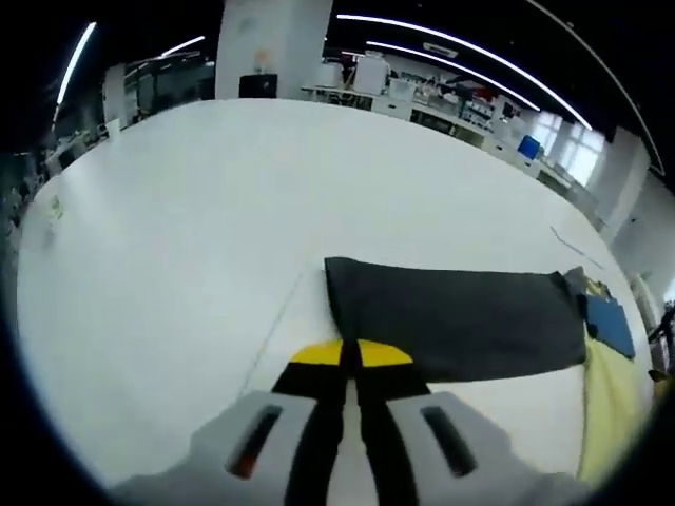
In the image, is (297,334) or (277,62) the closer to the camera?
(297,334)

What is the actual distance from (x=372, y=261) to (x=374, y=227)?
0.154ft

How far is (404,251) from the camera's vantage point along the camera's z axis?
19.4cm

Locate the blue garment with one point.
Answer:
(610,322)

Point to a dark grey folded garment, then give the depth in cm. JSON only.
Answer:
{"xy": [454, 316], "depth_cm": 14.3}

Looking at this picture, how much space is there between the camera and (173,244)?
152 mm

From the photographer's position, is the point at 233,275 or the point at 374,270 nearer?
the point at 233,275

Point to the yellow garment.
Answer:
(610, 411)

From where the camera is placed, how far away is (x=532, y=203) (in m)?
0.409

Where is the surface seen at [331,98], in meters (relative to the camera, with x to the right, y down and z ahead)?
(-0.192, -1.793, 2.247)

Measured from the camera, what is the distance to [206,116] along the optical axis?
0.525 metres

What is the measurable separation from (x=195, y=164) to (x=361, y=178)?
9.87 inches

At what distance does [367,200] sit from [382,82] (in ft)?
7.013

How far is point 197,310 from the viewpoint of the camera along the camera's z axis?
11.9 centimetres

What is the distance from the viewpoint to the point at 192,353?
98mm

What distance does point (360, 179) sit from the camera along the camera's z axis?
28.2 cm

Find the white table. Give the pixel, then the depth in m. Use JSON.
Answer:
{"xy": [211, 211], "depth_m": 0.191}

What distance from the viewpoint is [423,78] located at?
190.04 inches

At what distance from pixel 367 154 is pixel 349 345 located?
1.082 feet

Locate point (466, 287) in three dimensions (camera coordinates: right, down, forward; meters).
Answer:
(0.100, 0.034, 0.167)
